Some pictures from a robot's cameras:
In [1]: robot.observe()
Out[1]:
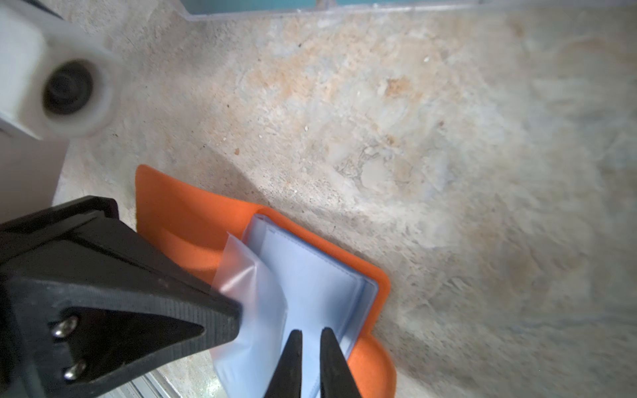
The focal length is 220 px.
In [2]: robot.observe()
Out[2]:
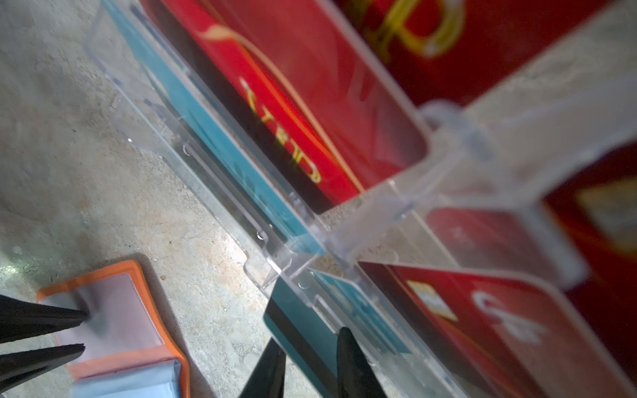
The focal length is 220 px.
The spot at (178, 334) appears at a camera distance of 6.2 in.
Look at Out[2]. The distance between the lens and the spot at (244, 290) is 5.6 in.
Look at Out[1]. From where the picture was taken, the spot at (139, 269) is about 3.7 in away.
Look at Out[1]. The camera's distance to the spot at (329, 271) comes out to 4.1 in.
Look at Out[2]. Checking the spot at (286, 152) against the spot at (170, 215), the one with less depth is the spot at (286, 152).
